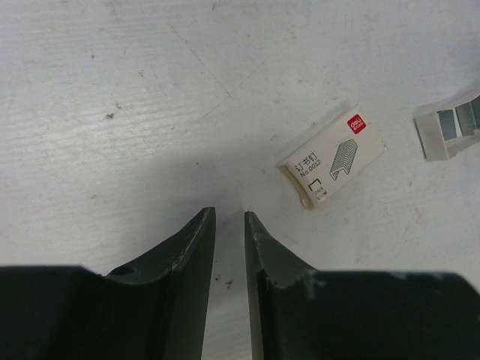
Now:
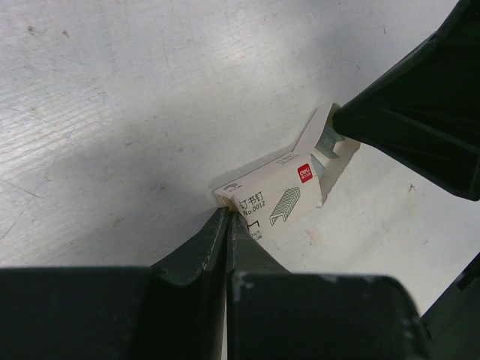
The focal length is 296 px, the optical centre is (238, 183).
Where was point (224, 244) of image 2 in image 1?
on the gripper
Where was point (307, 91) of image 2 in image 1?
[451, 84]
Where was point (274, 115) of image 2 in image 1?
[415, 96]
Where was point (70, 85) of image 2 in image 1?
[275, 26]
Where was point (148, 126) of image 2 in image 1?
[318, 72]
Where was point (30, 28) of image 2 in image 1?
out of view
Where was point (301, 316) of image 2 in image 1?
on the gripper
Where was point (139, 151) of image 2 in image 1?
[305, 89]
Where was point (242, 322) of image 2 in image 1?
on the gripper
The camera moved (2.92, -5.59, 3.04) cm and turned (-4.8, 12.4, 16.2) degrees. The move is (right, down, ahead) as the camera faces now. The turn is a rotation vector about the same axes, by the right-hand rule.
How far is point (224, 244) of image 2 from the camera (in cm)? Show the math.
Same point in image 1: it moves with the camera, so can't triangulate
Depth ≈ 10.4 cm
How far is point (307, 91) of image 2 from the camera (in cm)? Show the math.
Same point in image 1: (451, 84)
Lens distortion: small
Without the rotation = (451, 84) rotated by (4.8, -12.4, -16.2) degrees = (337, 25)
Parallax in y = 25 − 91 = -66 px
Pixels from centre = 25 − 183 = -158 px
Depth = (focal length × move down − pixels from centre × move ahead) / parallax = (296 × (-5.59) − (-158) × 3.04) / (-66) = (-1654.64 − (-480.32)) / (-66) = -1174.32 / (-66) = 17.8 cm
